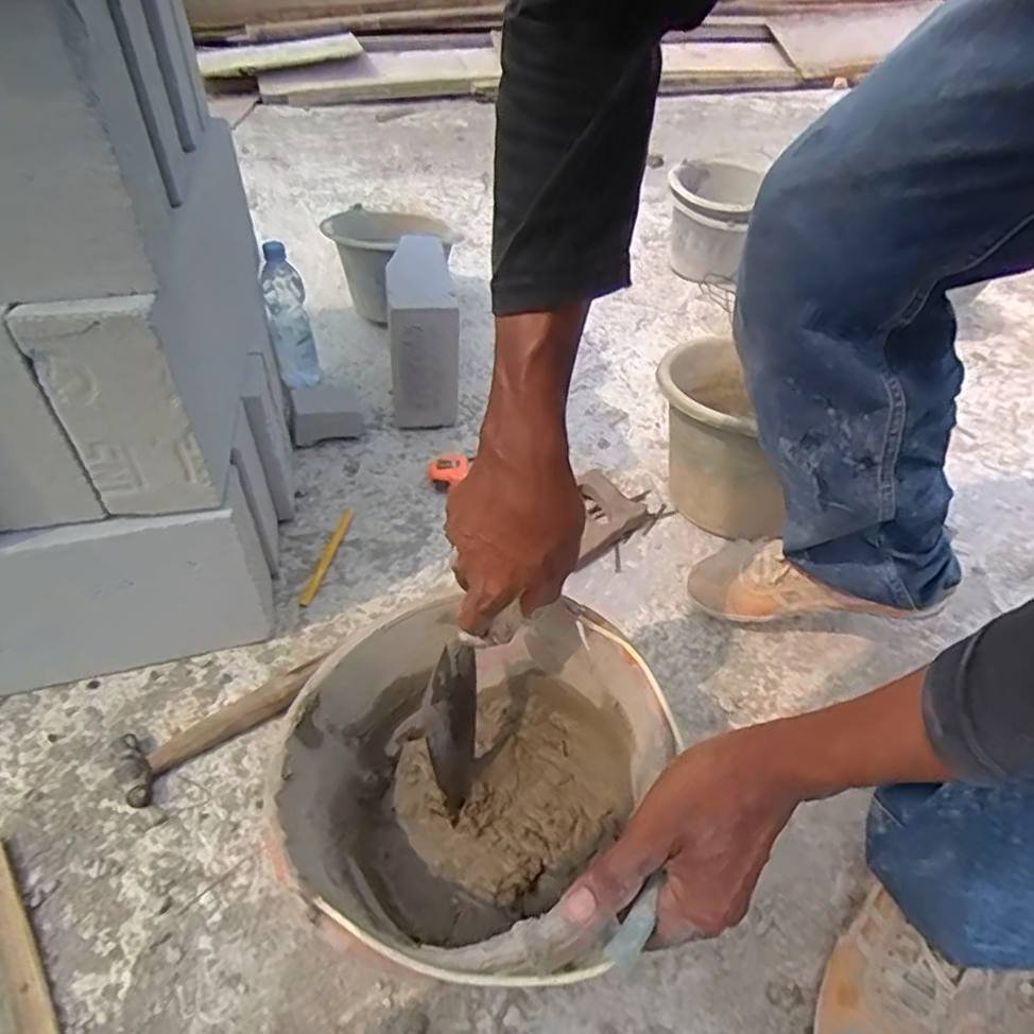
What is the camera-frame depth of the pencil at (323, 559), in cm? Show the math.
Edge pixels: (351, 511), (301, 607)
Actual size parallel to the image plane ≈ 14.4 cm
Size in pixels = √((351 - 301)² + (607 - 511)²) = 108 px
Focal length ≈ 660 px
Depth = focal length × actual size / size in pixels = 660 × 14.4 / 108 = 88.0 cm
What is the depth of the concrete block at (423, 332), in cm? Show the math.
Edge pixels: (418, 235), (429, 429)
Actual size parallel to the image plane ≈ 32.7 cm
Size in pixels = √((429 - 418)² + (429 - 235)²) = 194 px
Depth = focal length × actual size / size in pixels = 660 × 32.7 / 194 = 111.2 cm
